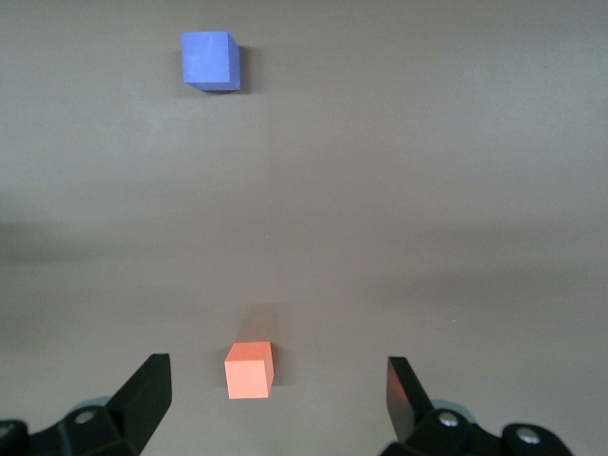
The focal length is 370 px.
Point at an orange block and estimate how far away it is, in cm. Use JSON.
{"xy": [248, 365], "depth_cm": 54.5}
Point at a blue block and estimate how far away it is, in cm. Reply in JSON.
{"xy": [210, 52], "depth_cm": 45.8}
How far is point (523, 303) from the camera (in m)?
0.567
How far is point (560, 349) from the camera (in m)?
0.579
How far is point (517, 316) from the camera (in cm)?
57.2
